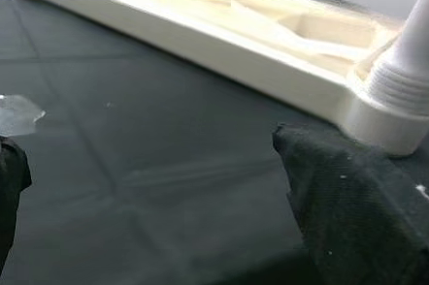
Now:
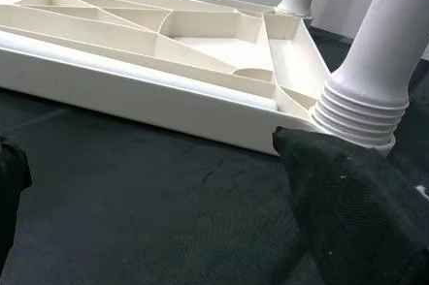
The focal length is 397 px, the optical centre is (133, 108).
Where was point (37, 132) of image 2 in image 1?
[170, 71]
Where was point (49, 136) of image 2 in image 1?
[178, 74]
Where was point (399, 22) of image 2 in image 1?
out of view
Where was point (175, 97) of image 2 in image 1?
[278, 60]
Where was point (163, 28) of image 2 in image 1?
[289, 24]
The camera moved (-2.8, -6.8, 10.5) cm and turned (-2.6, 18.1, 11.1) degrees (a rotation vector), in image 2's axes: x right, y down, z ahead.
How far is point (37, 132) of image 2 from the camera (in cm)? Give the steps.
In image 1: (170, 71)
Lens distortion: small
Corrected for the turn = (170, 71) rotated by (2.6, -18.1, -11.1) degrees = (34, 57)
Shift in y = 57 − 132 = -75 px
Pixels from centre = 57 − 108 = -51 px
Depth = (focal length × move down − pixels from centre × move ahead) ÷ shift = (397 × (-6.8) − (-51) × 10.5) ÷ (-75) = (-2699.6 − (-535.5)) ÷ (-75) = -2164.1 ÷ (-75) = 28.9 cm
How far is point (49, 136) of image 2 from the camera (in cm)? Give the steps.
In image 1: (178, 74)
Lens distortion: small
Corrected for the turn = (178, 74) rotated by (2.6, -18.1, -11.1) degrees = (42, 59)
Shift in y = 59 − 136 = -77 px
Pixels from centre = 59 − 108 = -49 px
Depth = (focal length × move down − pixels from centre × move ahead) ÷ shift = (397 × (-6.8) − (-49) × 10.5) ÷ (-77) = (-2699.6 − (-514.5)) ÷ (-77) = -2185.1 ÷ (-77) = 28.4 cm
